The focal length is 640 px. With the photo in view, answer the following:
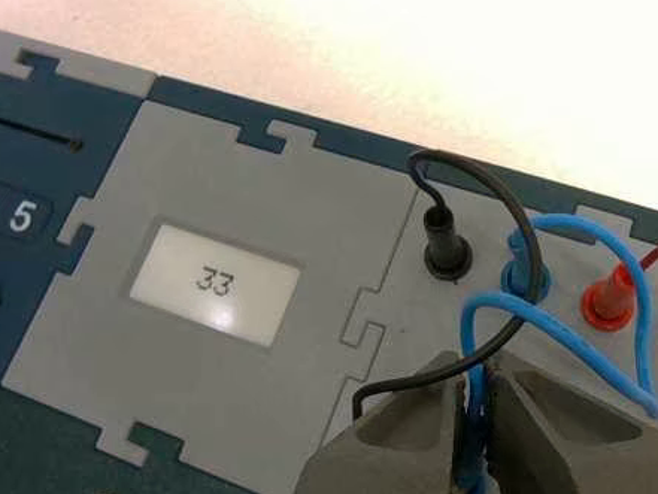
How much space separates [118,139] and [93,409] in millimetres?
88

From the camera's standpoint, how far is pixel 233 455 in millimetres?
183

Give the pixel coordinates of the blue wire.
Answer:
(572, 338)

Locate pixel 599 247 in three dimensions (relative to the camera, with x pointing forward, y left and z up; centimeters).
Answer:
(17.1, -7.7, 0.0)

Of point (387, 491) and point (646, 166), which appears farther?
point (646, 166)

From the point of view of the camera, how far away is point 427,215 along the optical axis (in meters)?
0.158

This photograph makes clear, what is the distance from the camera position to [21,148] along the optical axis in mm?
234

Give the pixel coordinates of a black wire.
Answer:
(514, 205)

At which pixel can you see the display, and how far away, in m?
[214, 281], 0.202 m

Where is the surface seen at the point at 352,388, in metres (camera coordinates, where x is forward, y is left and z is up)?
(0.179, -0.007, -0.040)

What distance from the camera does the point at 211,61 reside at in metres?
0.339

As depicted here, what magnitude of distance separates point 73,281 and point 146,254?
24 millimetres

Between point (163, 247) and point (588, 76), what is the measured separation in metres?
0.203

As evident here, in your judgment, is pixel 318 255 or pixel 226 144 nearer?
pixel 318 255

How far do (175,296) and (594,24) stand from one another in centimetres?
22.9

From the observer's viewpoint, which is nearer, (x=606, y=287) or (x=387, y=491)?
(x=387, y=491)

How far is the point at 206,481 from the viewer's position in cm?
18.3

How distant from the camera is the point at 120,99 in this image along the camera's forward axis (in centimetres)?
23.0

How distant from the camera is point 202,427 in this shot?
0.616ft

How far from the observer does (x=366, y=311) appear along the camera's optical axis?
0.605 feet
